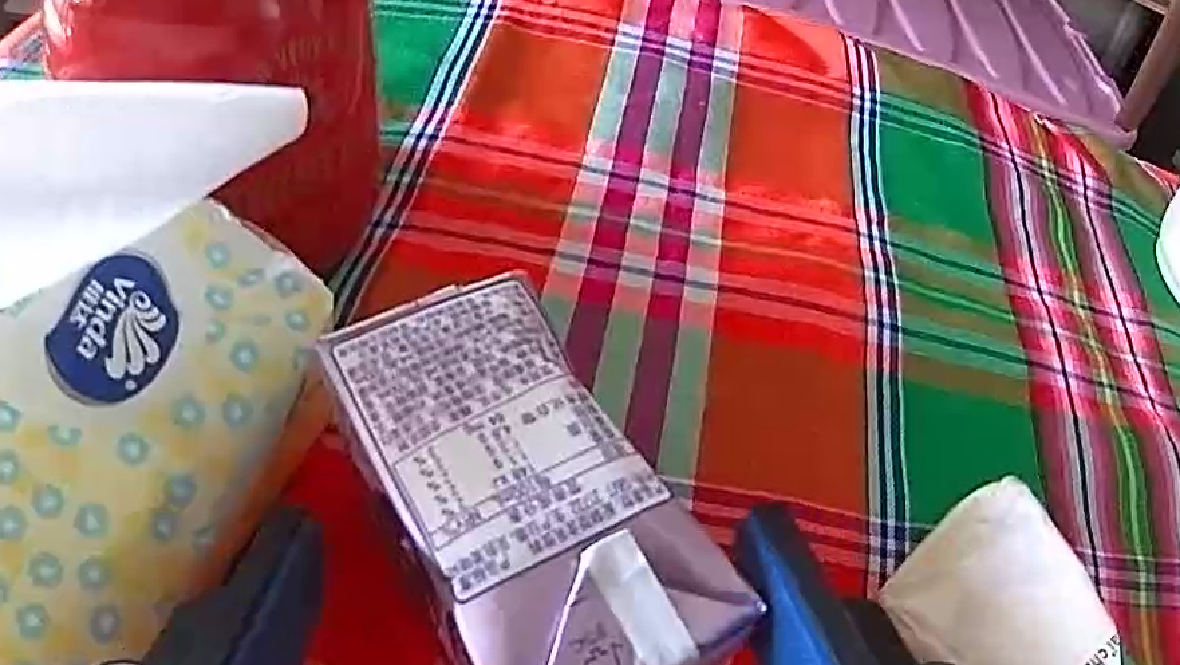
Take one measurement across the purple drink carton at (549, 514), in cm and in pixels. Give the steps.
True span ≈ 3.3 cm
Opposite edges: (428, 576), (649, 465)
Span in pixels = √((649 − 428)² + (576 − 465)²) = 247 px
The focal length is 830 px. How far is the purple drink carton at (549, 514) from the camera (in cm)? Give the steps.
Distance = focal length × true span / span in pixels = 830 × 3.3 / 247 = 11.1 cm
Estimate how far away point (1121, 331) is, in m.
0.219
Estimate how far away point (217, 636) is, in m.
0.082
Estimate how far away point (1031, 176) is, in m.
0.257
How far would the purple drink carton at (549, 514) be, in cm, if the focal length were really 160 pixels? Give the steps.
Distance = focal length × true span / span in pixels = 160 × 3.3 / 247 = 2.1 cm
